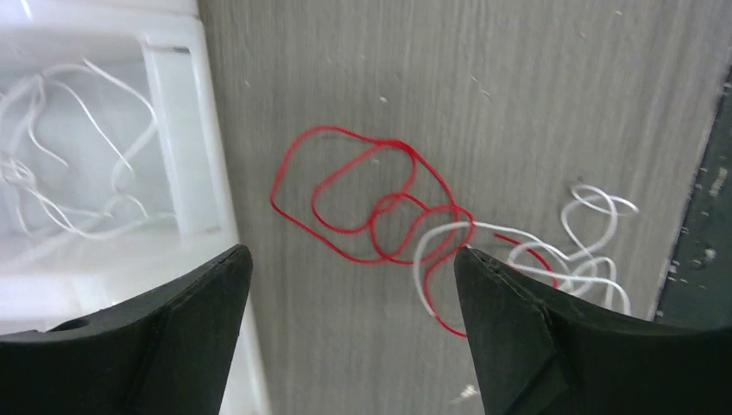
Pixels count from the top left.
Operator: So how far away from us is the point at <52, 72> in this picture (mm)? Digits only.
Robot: 210
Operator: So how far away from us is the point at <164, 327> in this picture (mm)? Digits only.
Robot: 81
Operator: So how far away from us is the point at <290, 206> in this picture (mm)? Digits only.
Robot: 228
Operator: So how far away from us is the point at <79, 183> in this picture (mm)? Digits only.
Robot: 235
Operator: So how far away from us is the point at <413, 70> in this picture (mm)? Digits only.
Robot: 202
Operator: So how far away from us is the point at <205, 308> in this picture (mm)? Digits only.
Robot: 103
